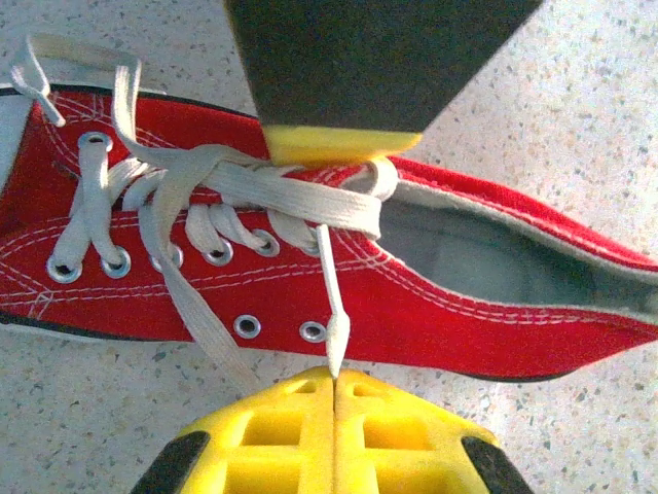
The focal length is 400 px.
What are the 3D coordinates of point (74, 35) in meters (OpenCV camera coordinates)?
(-0.113, -0.094, 0.176)

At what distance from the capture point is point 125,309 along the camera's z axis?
4.71 inches

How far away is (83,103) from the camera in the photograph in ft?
0.436

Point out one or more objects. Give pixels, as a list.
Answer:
- flat white lace (327, 274)

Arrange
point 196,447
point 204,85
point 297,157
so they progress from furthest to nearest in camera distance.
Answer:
point 204,85, point 297,157, point 196,447

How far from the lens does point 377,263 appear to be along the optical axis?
105mm

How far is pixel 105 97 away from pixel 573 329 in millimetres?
164

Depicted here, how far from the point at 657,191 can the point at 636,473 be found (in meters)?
0.117

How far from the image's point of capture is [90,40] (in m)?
0.176

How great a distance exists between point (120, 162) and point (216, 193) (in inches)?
1.56

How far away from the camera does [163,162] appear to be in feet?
0.368

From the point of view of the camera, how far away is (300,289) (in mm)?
115

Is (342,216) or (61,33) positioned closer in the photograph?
(342,216)

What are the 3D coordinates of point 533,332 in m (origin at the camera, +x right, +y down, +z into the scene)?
(0.057, 0.024, 0.110)

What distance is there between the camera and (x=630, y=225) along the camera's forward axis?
172 mm

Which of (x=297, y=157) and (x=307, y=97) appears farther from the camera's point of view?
(x=297, y=157)

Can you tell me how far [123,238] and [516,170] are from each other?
157 mm

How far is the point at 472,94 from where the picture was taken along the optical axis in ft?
0.592
